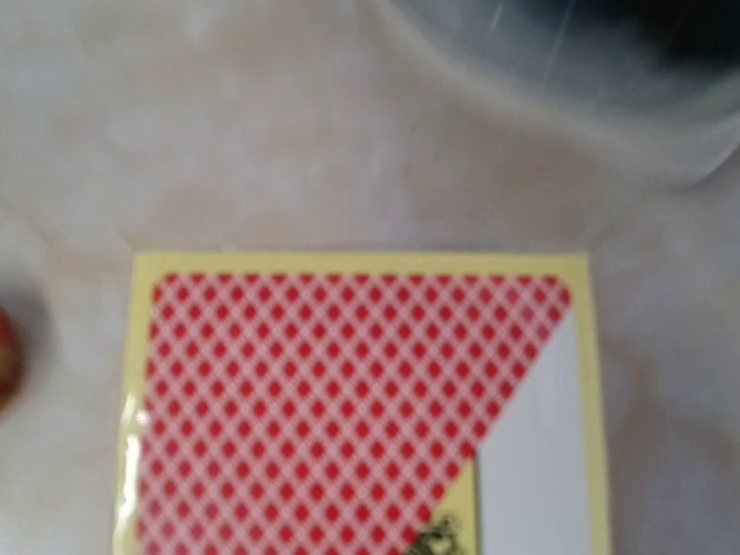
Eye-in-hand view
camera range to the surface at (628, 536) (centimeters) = 19.6
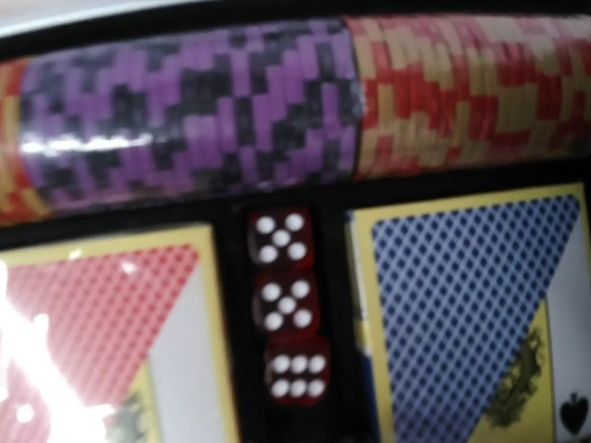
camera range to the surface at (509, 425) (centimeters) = 10.8
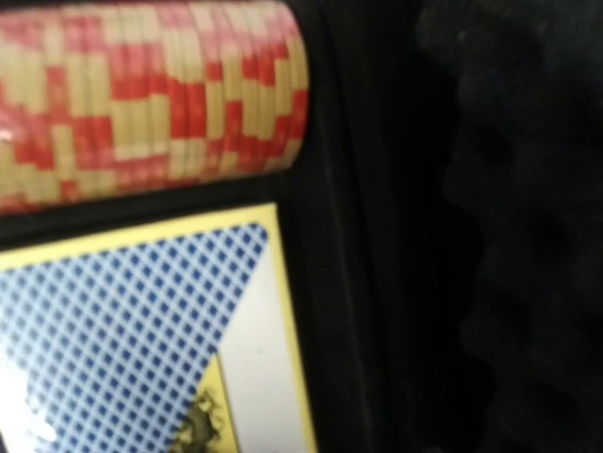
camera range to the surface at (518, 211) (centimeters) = 8.3
